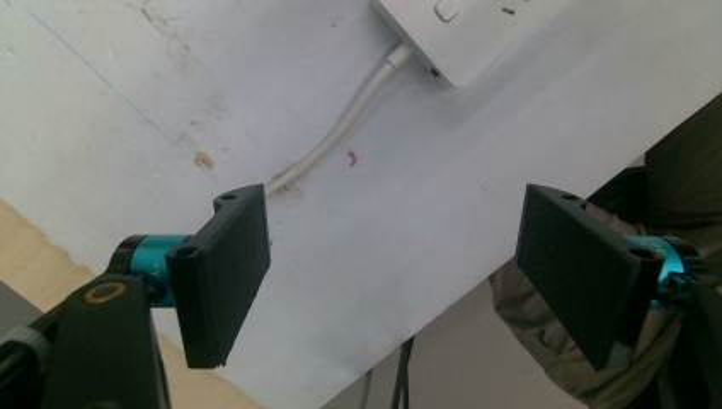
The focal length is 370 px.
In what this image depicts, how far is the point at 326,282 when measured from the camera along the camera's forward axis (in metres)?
0.305

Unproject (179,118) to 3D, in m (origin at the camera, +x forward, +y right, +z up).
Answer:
(0.271, -0.134, 0.063)

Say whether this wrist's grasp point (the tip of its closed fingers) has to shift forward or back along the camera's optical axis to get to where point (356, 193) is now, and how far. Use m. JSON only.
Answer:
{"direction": "forward", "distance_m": 0.173}

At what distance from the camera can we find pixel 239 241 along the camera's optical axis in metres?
0.090

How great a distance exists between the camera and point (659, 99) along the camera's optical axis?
0.263m

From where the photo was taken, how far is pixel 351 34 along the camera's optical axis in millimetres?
254

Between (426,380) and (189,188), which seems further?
(426,380)

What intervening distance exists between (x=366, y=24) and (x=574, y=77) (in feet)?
0.497

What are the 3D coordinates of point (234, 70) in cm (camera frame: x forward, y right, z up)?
(26.1, -9.0, 9.5)

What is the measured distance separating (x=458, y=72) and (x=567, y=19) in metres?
0.092

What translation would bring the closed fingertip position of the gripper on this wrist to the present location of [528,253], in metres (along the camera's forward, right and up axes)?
(0.005, 0.043, -0.013)

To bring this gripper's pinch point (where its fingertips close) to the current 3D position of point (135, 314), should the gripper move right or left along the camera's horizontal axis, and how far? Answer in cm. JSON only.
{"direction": "left", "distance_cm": 4.7}

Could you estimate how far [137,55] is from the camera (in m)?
0.260

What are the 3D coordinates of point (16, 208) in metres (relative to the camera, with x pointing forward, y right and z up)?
(0.293, -0.275, -0.003)

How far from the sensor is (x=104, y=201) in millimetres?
289

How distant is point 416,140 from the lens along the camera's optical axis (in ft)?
0.897

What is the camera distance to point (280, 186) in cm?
28.1

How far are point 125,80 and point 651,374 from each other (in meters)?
0.594

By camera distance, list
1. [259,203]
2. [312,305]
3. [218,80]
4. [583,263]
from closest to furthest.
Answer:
1. [583,263]
2. [259,203]
3. [218,80]
4. [312,305]

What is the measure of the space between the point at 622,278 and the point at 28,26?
1.196 ft

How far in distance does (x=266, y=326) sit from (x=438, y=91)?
0.237 metres

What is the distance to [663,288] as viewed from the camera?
7.2 cm

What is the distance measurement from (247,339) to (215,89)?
8.23 inches

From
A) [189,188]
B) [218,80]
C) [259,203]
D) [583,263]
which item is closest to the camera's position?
[583,263]

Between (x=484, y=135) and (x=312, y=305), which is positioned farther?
(x=312, y=305)

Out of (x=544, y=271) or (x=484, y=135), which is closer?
(x=544, y=271)

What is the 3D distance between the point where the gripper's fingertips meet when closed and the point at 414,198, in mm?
176
